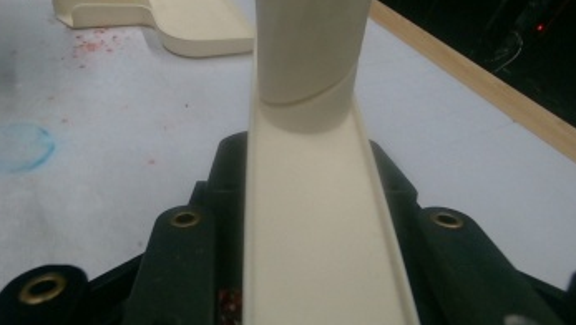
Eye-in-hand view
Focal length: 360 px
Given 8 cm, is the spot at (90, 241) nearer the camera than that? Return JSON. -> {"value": false}
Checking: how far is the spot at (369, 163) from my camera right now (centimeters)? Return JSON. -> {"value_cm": 9}
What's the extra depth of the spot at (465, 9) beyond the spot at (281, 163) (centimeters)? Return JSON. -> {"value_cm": 134}
